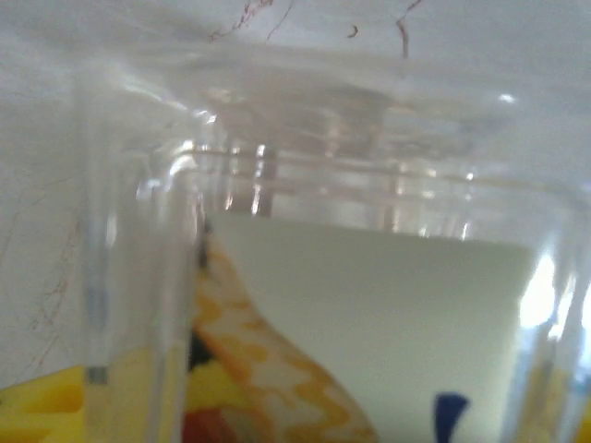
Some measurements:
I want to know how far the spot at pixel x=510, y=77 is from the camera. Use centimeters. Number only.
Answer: 7.6
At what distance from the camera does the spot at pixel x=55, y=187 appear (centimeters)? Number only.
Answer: 9.2
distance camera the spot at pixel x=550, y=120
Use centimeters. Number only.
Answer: 7.7
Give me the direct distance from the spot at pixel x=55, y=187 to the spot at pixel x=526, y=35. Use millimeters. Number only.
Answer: 114
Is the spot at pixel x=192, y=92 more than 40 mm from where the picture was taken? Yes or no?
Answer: Yes
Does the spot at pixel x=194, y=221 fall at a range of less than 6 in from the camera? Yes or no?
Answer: Yes
